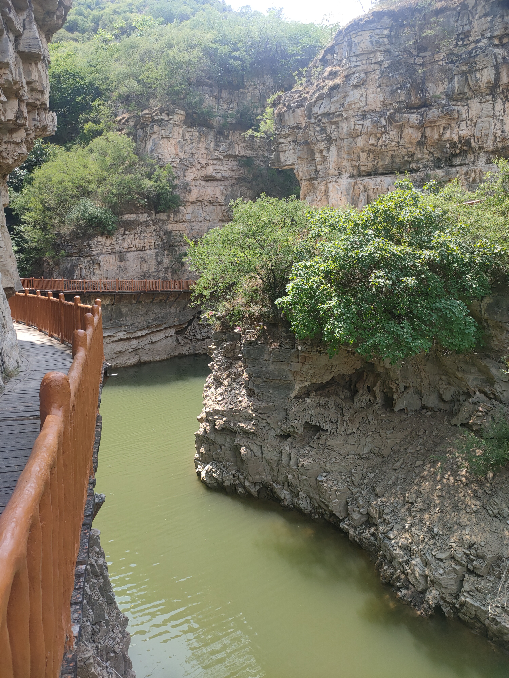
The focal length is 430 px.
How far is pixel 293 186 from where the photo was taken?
31.0 m

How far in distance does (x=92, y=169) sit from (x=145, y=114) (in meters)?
5.06

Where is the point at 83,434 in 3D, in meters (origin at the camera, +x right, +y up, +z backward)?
(-1.29, -0.72, -3.28)

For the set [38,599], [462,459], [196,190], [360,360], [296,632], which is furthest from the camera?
[196,190]

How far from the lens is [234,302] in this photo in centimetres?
1235

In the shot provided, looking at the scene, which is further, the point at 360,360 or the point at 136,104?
the point at 136,104

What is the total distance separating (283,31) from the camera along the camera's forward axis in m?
31.6

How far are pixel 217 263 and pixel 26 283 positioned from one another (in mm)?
13722

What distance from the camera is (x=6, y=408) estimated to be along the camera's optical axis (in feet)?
15.8

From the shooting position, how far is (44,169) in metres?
26.0

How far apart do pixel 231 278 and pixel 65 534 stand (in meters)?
10.7

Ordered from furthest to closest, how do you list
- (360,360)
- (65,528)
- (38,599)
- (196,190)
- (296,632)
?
(196,190) > (360,360) > (296,632) > (65,528) > (38,599)

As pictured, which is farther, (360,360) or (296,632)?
(360,360)

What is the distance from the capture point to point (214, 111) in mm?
29359

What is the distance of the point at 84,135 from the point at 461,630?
32891 mm

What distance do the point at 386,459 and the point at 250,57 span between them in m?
30.8

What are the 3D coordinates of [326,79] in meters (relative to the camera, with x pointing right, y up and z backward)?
(3.21, 11.59, -19.36)

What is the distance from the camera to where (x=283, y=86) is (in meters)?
31.3

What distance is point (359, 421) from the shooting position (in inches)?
412

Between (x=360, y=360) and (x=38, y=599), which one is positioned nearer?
(x=38, y=599)

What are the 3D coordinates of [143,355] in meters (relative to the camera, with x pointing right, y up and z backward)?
(-6.46, -0.95, -25.25)

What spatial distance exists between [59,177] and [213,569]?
79.3ft

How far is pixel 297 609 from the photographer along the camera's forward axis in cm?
780
